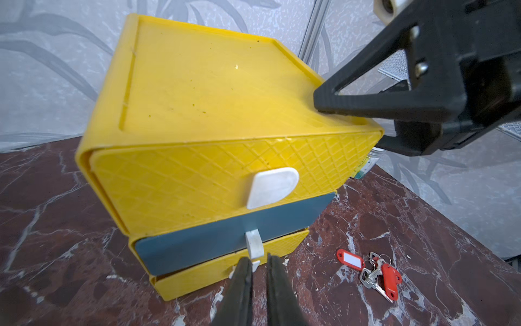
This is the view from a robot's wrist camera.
offset fingertips→the yellow drawer near (x=201, y=275), gripper frame, all three axes
Use centimeters.
Answer:
6.1 cm left, then 9.9 cm down, then 5.9 cm forward
Determine if the end effector, advanced 7.5 cm along its pointing direction, would still be short of the red-tagged key near (x=348, y=258). Yes or no?
Answer:
Yes
Which way should the end effector shift to line up with the red-tagged key near (x=348, y=258), left or right?
Answer:
Right
